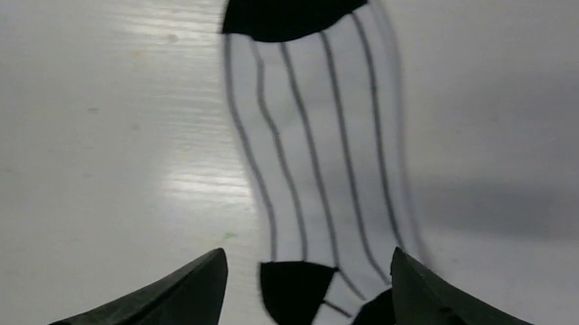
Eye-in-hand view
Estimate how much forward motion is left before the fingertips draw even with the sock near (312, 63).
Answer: 3.7 inches.
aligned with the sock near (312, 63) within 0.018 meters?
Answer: No.
